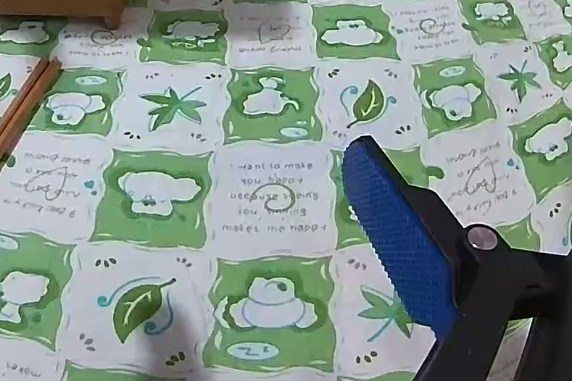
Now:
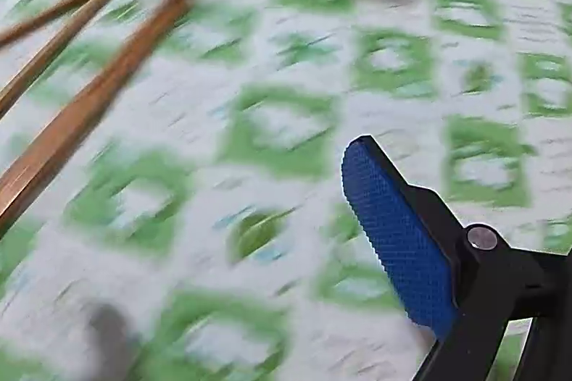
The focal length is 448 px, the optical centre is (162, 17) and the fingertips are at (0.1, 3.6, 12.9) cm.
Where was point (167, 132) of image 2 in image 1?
[44, 212]
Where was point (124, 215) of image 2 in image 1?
[10, 304]
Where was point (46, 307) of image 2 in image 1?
out of view
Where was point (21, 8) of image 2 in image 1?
out of view
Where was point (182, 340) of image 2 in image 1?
out of view
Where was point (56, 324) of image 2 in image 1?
out of view
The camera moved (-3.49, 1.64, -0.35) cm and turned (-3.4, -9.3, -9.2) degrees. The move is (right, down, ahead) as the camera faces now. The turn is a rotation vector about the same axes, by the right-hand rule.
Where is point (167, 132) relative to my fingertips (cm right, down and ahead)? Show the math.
In image 1: (44, 212)
Lens distortion: too large to triangulate
Estimated depth ≈ 18.0 cm
Right of the camera = (x - centre x) · depth / focal length = (167 - 162) · 18.0 / 448 = 0.2 cm
Down from the camera = (y - centre y) · depth / focal length = (132 - 17) · 18.0 / 448 = 4.6 cm
From the fingertips = (right, down, depth) - fingertips = (0.2, 4.6, 18.0) - (0.1, 3.6, 12.9) = (0.1, 1.0, 5.1) cm
Between the fingers? no
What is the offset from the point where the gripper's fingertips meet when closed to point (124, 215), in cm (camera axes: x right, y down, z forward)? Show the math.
In image 1: (10, 304)
Lens distortion: too large to triangulate
Estimated depth ≈ 15.3 cm
Right of the camera ≈ -1.4 cm
Down from the camera ≈ 7.3 cm
From the fingertips = (right, down, depth) - fingertips = (-1.4, 7.3, 15.3) - (0.1, 3.6, 12.9) = (-1.5, 3.7, 2.4) cm
Between the fingers? no
